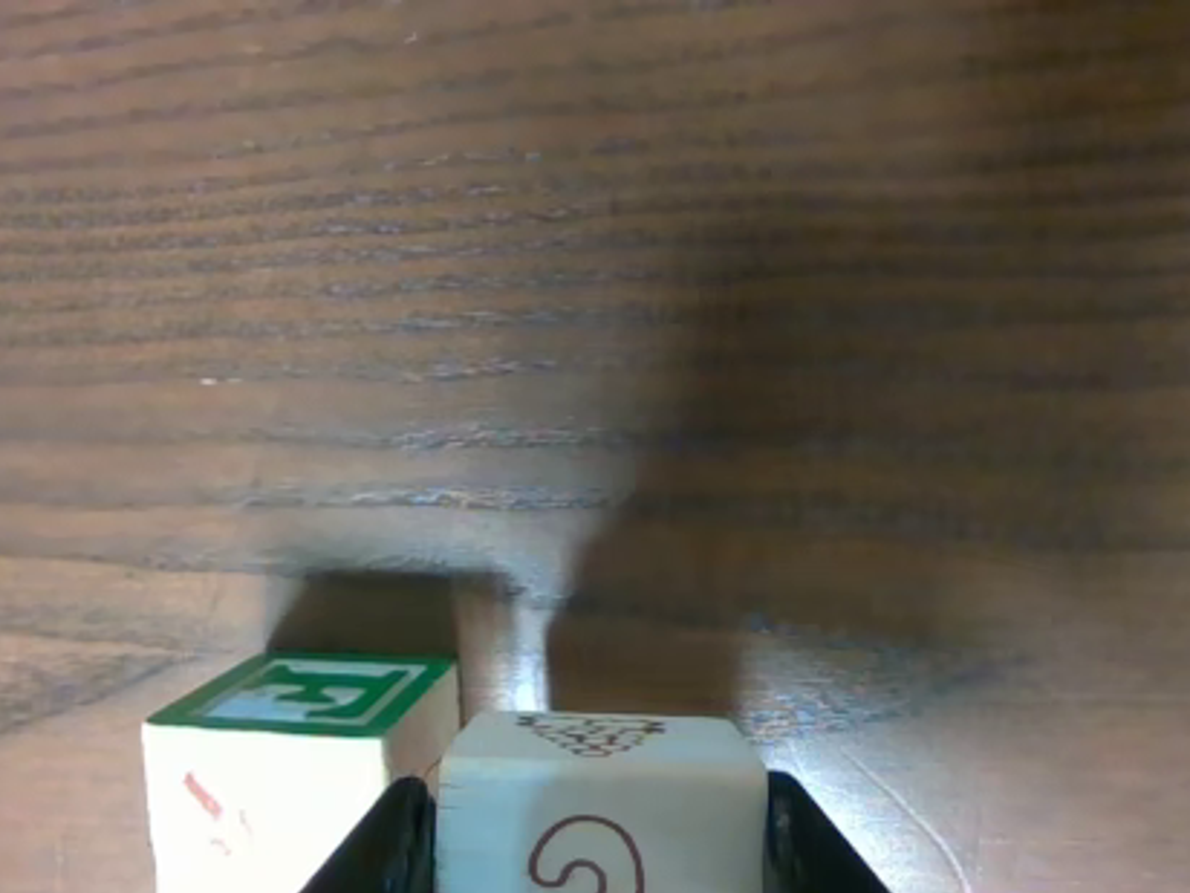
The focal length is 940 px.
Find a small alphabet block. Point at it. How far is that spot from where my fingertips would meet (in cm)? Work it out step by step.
Where the fingertips would meet: pixel (578, 860), depth ≈ 9.5 cm
Small alphabet block: pixel (605, 807), depth ≈ 8.2 cm
Forward = object depth - fingertip depth = 8.2 - 9.5 = -1.3 cm
Right of the fingertips ≈ 0.2 cm
Down from the fingertips ≈ -0.9 cm
Straight-line distance = √(forward² + right² + down²) = √((-1.3)² + 0.2² + (-0.9)²) = 1.6 cm
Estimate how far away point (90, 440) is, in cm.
13.6
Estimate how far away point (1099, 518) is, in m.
0.114
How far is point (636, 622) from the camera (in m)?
0.126
